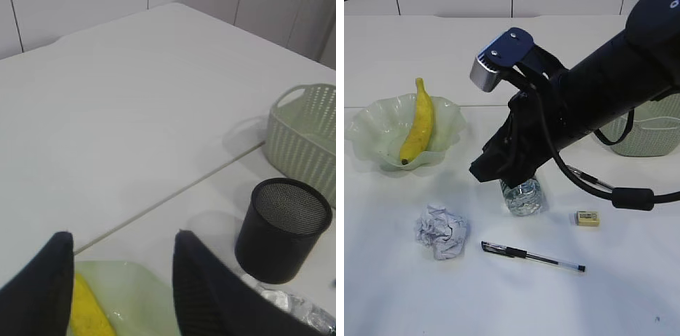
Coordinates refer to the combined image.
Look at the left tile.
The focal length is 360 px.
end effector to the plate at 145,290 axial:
8.5 in
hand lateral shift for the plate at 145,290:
1.1 in to the right
